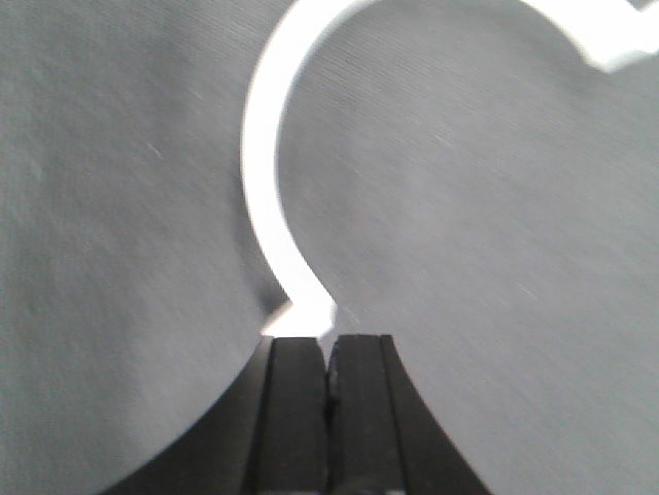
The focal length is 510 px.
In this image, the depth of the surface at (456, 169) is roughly 20.3 cm.
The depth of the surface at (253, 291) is 19.8 cm.
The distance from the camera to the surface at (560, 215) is 20.8 cm.
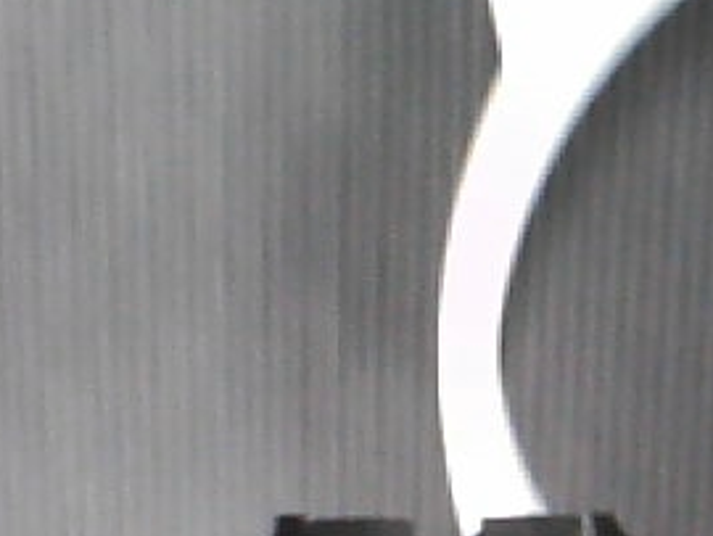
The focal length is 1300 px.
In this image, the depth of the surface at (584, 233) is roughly 15.7 cm.
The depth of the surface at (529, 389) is 16.2 cm.
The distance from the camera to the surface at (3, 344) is 16.0 cm.
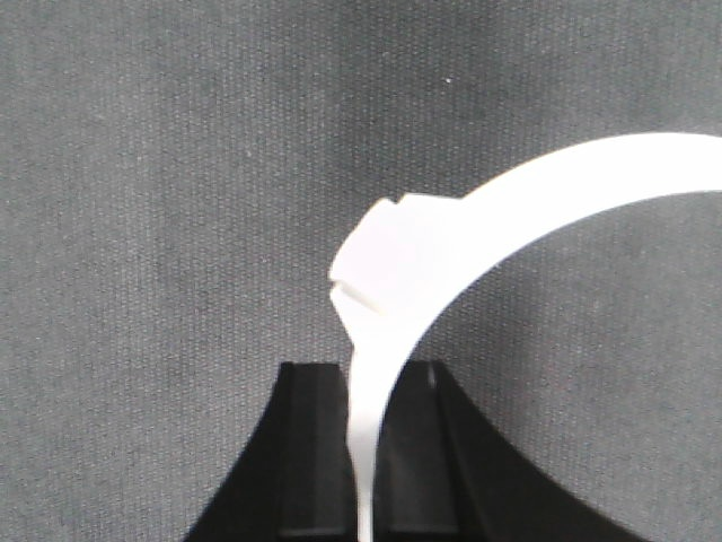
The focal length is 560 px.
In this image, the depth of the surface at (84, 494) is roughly 20.4 cm.
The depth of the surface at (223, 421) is 20.0 cm.
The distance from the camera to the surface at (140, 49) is 18.8 cm.
